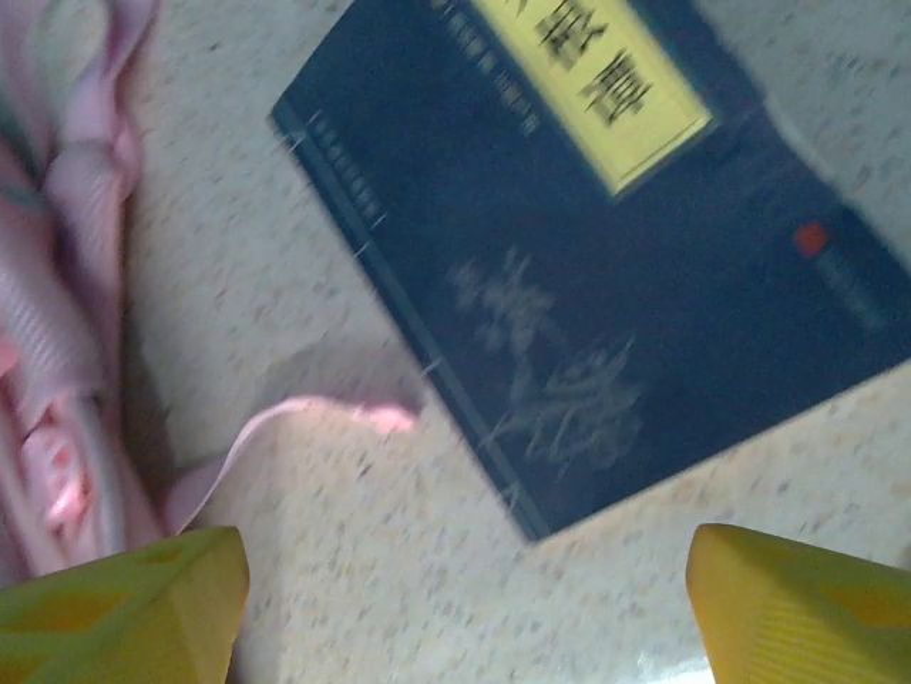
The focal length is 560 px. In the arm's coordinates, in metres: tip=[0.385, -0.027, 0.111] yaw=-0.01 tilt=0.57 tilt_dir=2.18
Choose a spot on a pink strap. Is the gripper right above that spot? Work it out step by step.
Pink strap: pixel (385, 416)
Where the gripper would land: (562, 454)
Offset right in the image ≈ -0.068 m
Offset up in the image ≈ 0.008 m
Image right, in the arm's axes = (cos(yaw), sin(yaw)) = (cos(-0.01), sin(-0.01)) = (1.000, -0.010)
Image up, in the arm's axes = (-sin(yaw), cos(yaw)) = (0.010, 1.000)
Move = offset right × image right + offset up × image up = -0.068 × (1.000, -0.010) + 0.008 × (0.010, 1.000) = (-0.068, 0.009) m
New position = tip + move = (0.385, -0.027) + (-0.068, 0.009) = (0.317, -0.018) m
Length of the move = √((-0.068)² + 0.009²) = 0.069 m
Lined up (within 0.02 m)? 0.069 ≥ 0.02, so no
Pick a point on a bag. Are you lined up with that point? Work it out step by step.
Bag: pixel (57, 285)
Where the gripper would land: (562, 454)
Offset right in the image ≈ -0.192 m
Offset up in the image ≈ 0.060 m
Image right, in the arm's axes = (cos(yaw), sin(yaw)) = (cos(-0.01), sin(-0.01)) = (1.000, -0.010)
Image up, in the arm's axes = (-sin(yaw), cos(yaw)) = (0.010, 1.000)
Move = offset right × image right + offset up × image up = -0.192 × (1.000, -0.010) + 0.060 × (0.010, 1.000) = (-0.191, 0.062) m
New position = tip + move = (0.385, -0.027) + (-0.191, 0.062) = (0.194, 0.035) m
Length of the move = √((-0.191)² + 0.062²) = 0.201 m
Lined up (within 0.02 m)? 0.201 ≥ 0.02, so no
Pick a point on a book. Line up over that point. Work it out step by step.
Book: pixel (612, 242)
Where the gripper would land: (562, 454)
Offset right in the image ≈ 0.016 m
Offset up in the image ≈ 0.064 m
Image right, in the arm's axes = (cos(yaw), sin(yaw)) = (cos(-0.01), sin(-0.01)) = (1.000, -0.010)
Image up, in the arm's axes = (-sin(yaw), cos(yaw)) = (0.010, 1.000)
Move = offset right × image right + offset up × image up = 0.016 × (1.000, -0.010) + 0.064 × (0.010, 1.000) = (0.017, 0.064) m
New position = tip + move = (0.385, -0.027) + (0.017, 0.064) = (0.402, 0.037) m
Length of the move = √(0.017² + 0.064²) = 0.066 m
Lined up before the move (within 0.02 m)? 0.066 ≥ 0.02, so no
